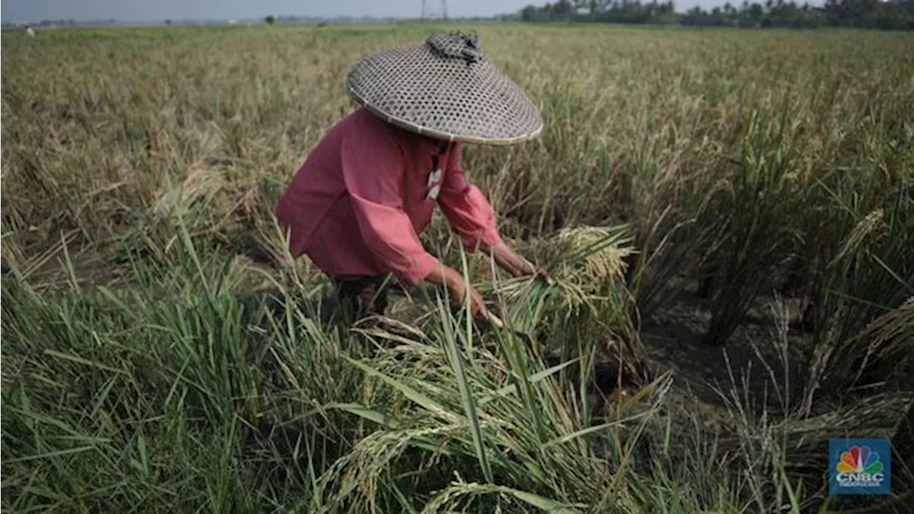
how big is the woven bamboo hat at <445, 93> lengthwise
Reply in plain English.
Taking its longest dimension, the woven bamboo hat at <445, 93> measures about 0.48 m.
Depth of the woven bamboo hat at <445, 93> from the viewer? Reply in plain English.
The depth of the woven bamboo hat at <445, 93> is 1.54 m.
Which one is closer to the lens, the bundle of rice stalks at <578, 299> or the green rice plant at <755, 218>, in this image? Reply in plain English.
Comparing the bundle of rice stalks at <578, 299> with the green rice plant at <755, 218>, the nearer to the camera is the bundle of rice stalks.
